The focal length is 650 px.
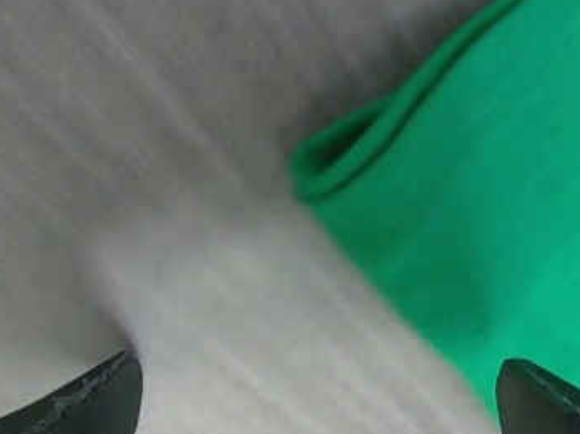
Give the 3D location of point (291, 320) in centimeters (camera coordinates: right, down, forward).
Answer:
(0.1, 2.5, 15.7)

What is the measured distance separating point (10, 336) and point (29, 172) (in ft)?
0.124

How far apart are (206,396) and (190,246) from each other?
43mm

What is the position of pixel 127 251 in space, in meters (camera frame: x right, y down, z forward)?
(-0.033, 0.007, 0.138)

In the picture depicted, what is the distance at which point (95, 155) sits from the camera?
127 mm

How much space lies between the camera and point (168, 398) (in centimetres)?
15.9

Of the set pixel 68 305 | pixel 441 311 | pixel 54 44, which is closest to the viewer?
pixel 54 44

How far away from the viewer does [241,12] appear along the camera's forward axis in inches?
4.82

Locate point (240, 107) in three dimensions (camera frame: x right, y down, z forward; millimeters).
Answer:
(-9, -21, 130)

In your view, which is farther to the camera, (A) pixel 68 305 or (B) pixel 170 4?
(A) pixel 68 305

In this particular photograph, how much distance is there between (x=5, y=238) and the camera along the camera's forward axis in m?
0.130

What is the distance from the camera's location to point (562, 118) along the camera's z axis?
15.1 centimetres

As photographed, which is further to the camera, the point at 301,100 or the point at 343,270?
the point at 343,270

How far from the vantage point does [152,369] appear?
153 mm

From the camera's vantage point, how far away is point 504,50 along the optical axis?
137 mm

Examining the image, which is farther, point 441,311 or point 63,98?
point 441,311

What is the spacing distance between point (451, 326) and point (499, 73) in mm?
68

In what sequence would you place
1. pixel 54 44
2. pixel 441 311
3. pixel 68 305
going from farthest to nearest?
pixel 441 311 > pixel 68 305 > pixel 54 44

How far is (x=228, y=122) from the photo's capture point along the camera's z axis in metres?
0.131

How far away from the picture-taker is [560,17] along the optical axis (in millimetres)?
138

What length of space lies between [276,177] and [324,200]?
11mm

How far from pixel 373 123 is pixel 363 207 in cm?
1.9

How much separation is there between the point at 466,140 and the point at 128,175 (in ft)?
0.238
